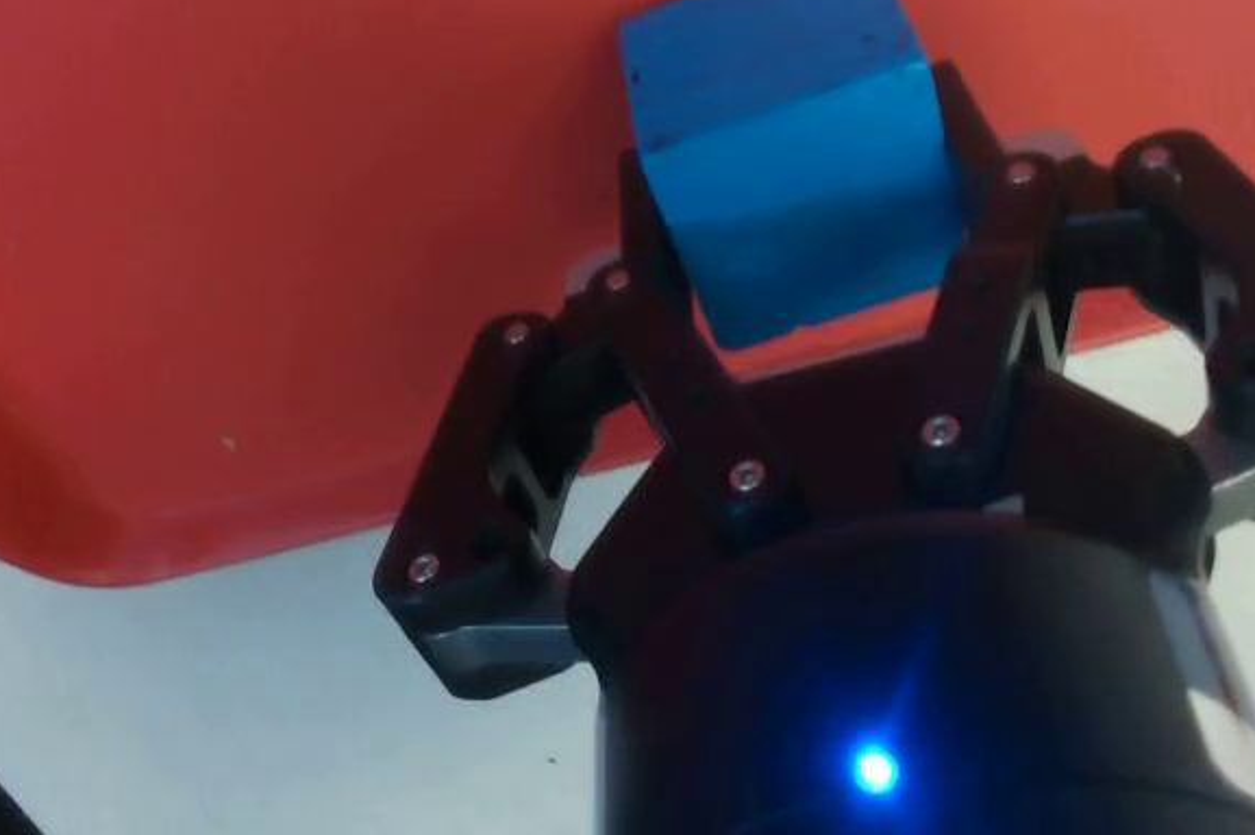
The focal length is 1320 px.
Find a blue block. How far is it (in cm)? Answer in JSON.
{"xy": [794, 172], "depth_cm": 20.5}
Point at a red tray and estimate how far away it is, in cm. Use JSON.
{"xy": [242, 118], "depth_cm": 27.7}
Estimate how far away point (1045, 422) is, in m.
0.142
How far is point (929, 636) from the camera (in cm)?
11.0
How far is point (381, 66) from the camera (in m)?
0.269
